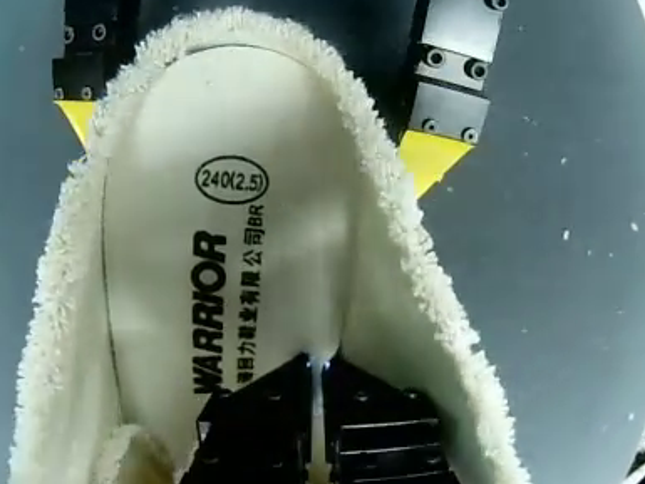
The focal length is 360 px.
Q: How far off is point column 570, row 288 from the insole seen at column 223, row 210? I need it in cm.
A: 14.1 centimeters
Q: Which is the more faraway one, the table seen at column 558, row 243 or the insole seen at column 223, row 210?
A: The table
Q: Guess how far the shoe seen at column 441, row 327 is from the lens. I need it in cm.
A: 6.8 centimeters
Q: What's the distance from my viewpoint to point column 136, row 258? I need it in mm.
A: 83 millimeters
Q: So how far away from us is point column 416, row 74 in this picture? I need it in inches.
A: 3.0 inches
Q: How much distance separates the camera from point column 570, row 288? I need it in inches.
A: 5.0 inches
